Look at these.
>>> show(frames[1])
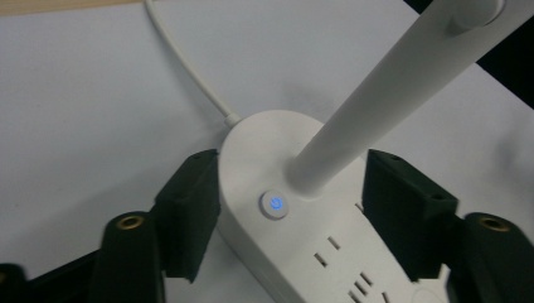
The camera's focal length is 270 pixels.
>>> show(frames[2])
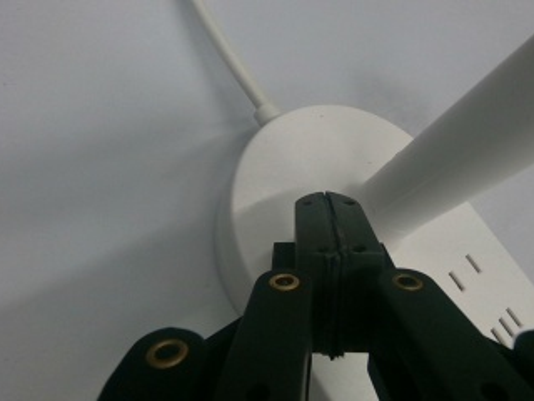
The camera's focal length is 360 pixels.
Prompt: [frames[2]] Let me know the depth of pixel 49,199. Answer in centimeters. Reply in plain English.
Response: The range from the camera to pixel 49,199 is 12.6cm.

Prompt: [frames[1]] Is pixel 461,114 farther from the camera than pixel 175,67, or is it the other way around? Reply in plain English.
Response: As for pixel 461,114 and pixel 175,67, the farther away is pixel 461,114.

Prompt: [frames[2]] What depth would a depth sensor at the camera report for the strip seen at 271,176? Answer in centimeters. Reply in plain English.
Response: Measured from the camera, the strip seen at 271,176 is 12.1cm away.

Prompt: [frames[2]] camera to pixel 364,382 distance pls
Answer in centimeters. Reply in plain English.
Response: Looking through the camera, pixel 364,382 is about 9.7cm away.

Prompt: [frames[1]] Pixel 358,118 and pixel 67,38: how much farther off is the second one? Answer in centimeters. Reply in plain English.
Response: Relative to pixel 358,118, pixel 67,38 is further back by 8.0cm.

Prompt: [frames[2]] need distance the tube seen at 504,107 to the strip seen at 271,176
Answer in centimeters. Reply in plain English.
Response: The Euclidean distance from the tube seen at 504,107 to the strip seen at 271,176 measures 7.1cm.

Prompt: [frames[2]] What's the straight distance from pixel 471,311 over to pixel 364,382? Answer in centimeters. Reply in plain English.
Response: The direct distance between pixel 471,311 and pixel 364,382 works out to 5.4cm.

